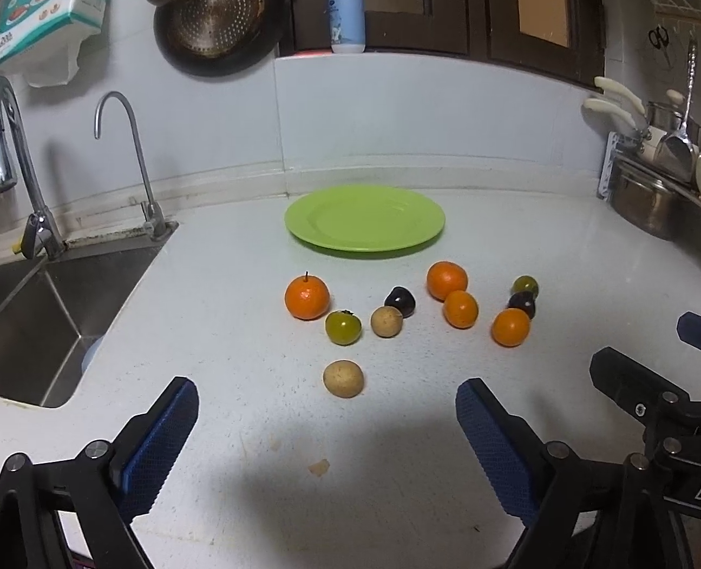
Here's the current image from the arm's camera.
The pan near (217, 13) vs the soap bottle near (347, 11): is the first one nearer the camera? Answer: Yes.
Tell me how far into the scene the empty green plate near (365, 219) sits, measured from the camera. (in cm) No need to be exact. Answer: That's 46 cm.
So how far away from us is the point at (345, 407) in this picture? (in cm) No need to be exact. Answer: I'd say 22 cm.
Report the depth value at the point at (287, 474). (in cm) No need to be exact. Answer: The point at (287, 474) sits about 18 cm away.
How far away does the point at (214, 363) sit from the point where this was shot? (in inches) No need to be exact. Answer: I'd estimate 10 in.
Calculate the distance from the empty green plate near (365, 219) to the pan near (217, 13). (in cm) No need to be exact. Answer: I get 40 cm.
